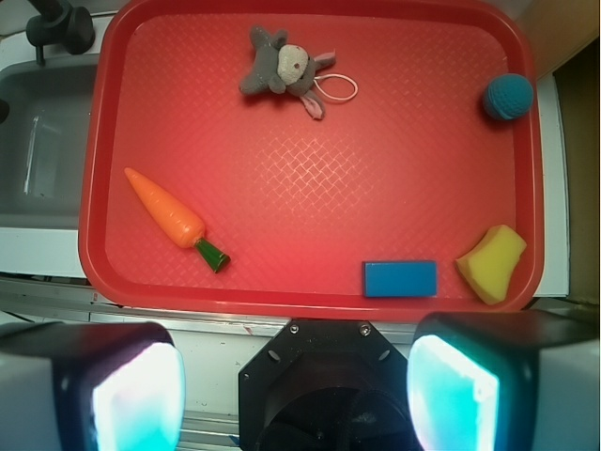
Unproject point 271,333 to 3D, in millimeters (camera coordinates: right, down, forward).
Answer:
(-12, 91, 274)

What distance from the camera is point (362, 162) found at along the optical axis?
28.5 cm

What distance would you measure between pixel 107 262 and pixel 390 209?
0.267 metres

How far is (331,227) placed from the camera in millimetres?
282

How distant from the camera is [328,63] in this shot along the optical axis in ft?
0.939

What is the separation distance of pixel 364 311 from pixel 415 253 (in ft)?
0.234

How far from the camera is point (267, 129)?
0.290 m

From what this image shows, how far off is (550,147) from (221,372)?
38.3cm

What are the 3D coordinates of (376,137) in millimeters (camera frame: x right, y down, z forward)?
(84, -86, 286)

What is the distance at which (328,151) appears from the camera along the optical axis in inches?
11.30

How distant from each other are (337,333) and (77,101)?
34.1cm

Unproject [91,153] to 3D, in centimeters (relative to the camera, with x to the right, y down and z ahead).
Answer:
(-18.2, -7.2, 28.2)

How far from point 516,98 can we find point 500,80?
22mm

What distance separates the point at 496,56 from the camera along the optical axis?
28.9cm

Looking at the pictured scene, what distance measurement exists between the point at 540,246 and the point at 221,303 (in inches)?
11.21

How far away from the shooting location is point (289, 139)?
0.948 ft

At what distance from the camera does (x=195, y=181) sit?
0.949 ft

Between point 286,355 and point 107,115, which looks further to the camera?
point 107,115

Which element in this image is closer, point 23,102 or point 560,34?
point 560,34

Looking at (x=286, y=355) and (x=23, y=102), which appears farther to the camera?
(x=23, y=102)

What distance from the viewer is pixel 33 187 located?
298 millimetres
